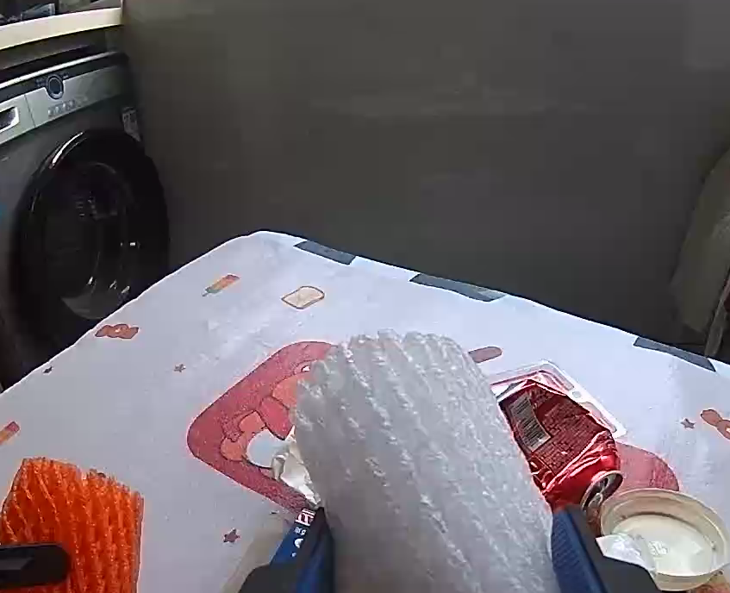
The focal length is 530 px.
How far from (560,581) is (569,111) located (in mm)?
1158

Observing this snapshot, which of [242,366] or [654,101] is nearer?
[242,366]

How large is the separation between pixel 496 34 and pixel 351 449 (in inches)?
43.84

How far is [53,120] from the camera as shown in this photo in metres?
0.847

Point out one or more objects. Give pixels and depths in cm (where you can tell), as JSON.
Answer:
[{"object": "white foam fruit net", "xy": [440, 528]}, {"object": "round lid", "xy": [664, 537], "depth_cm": 28.0}, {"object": "red can", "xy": [561, 433], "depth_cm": 33.2}, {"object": "orange net", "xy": [101, 557]}, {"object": "washing machine", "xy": [53, 209], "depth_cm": 87.4}]

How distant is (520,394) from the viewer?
1.093ft

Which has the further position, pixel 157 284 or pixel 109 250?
pixel 109 250

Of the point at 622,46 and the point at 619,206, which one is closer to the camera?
the point at 622,46

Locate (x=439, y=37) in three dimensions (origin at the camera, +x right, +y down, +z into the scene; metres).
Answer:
(0.135, -0.559, 1.032)

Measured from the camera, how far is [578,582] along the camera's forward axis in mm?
81

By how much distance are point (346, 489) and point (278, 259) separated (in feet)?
1.984

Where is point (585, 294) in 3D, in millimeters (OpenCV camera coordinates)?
(560, -17, 1278)

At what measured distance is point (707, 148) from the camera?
3.351 ft

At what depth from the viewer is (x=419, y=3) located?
999 millimetres

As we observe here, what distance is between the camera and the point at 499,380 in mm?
453

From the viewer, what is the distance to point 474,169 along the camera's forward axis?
1179 millimetres

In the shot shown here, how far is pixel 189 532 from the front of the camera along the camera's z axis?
1.094 ft

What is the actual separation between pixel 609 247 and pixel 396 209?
527 millimetres
